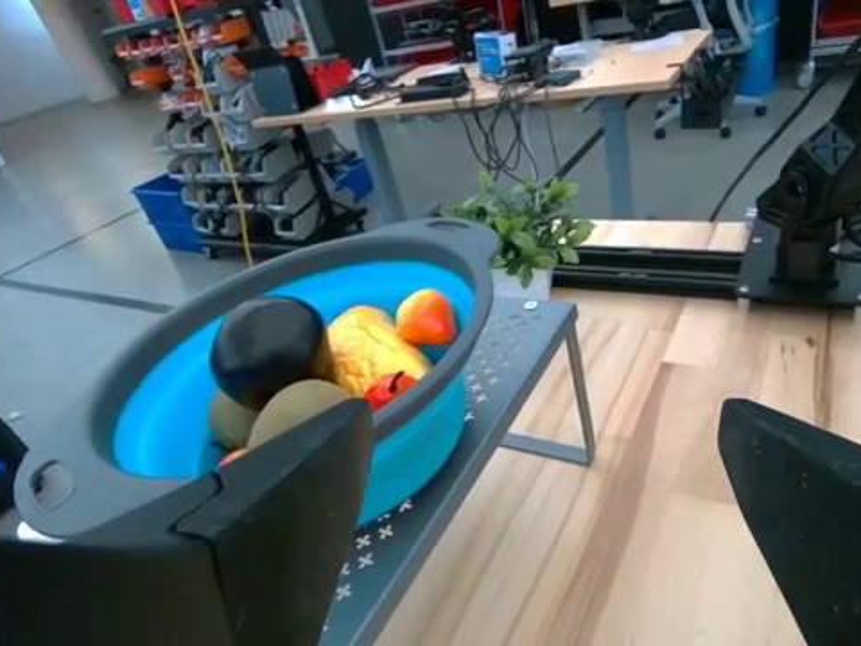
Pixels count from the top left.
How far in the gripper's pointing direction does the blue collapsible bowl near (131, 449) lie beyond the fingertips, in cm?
Around 13.0 cm to go.
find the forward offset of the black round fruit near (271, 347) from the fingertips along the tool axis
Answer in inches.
5.8 in ahead.
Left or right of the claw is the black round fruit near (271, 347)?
Left!
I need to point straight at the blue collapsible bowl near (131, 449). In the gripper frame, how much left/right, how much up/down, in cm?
Move the gripper 17.7 cm to the left and 8.5 cm down.
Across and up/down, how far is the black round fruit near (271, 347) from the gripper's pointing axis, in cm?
In the tool frame, pointing the fingers straight at the black round fruit near (271, 347) calls for a shift of 11.3 cm to the left and 4.2 cm down.
